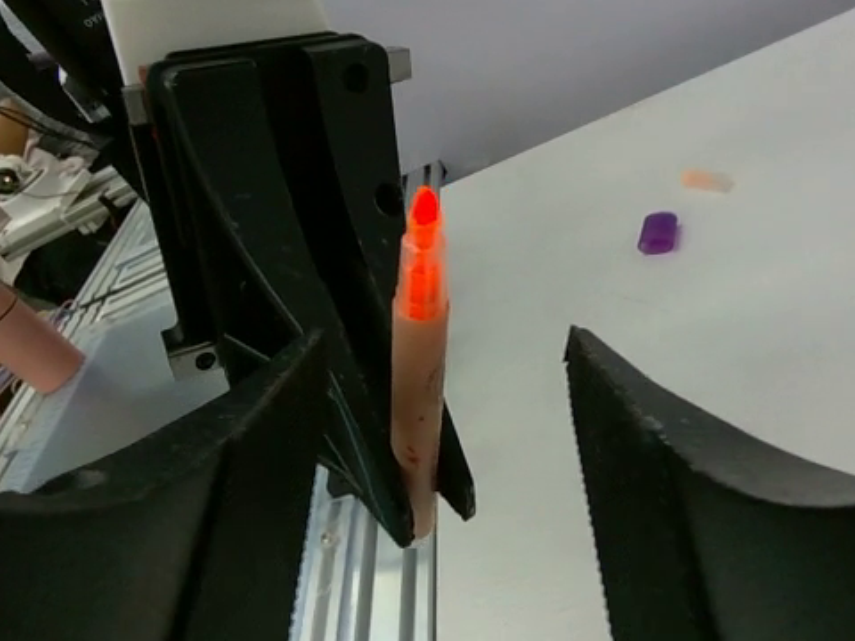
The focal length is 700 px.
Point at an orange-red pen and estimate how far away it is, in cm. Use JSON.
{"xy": [421, 285], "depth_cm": 12.9}
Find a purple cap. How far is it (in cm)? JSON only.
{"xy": [659, 230], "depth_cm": 51.9}
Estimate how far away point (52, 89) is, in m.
0.243
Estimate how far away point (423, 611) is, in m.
0.392
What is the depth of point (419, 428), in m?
0.152
